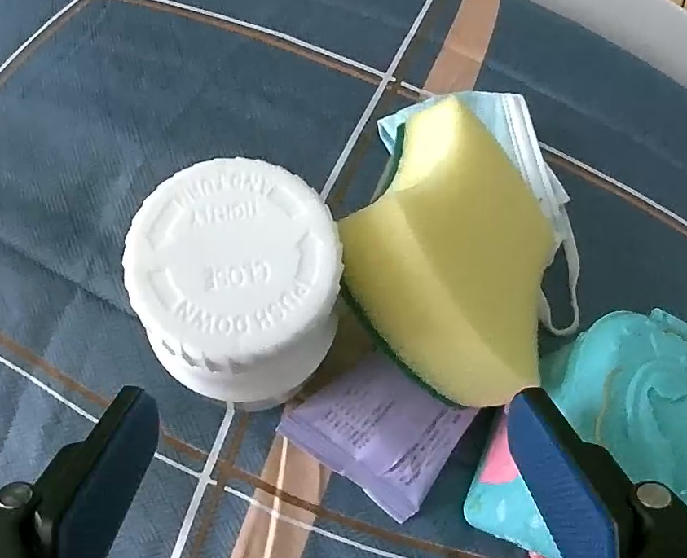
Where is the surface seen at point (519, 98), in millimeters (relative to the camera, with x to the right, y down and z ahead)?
(92, -93, 236)

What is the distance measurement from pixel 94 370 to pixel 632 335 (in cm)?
19.5

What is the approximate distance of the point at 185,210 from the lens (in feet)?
0.36

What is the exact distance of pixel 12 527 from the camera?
0.06 metres

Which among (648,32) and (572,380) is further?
(648,32)

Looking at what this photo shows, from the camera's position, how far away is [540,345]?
211 millimetres

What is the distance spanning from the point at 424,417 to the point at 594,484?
101mm

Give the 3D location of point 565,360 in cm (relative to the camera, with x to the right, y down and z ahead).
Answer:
(7.2, 2.7, 14.9)

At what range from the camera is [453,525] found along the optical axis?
182 millimetres

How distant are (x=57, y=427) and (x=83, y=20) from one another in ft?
0.76

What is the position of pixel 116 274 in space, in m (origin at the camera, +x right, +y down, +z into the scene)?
(-0.097, -0.002, 0.199)

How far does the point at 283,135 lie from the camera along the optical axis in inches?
9.16

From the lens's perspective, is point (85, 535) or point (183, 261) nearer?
point (85, 535)

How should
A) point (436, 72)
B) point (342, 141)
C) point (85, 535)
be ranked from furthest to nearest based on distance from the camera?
point (436, 72) > point (342, 141) > point (85, 535)

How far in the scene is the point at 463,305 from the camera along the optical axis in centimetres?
12.3

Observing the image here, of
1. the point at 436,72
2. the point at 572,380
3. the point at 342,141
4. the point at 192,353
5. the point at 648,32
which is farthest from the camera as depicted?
the point at 648,32

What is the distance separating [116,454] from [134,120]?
0.19 m

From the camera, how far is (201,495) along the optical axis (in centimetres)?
17.4

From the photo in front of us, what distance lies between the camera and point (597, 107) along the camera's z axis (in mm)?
278

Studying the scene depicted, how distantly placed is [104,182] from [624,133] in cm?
30.1

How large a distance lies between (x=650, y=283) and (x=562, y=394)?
14.4 centimetres

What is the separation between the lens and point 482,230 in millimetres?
145

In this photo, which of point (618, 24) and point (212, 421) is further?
point (618, 24)
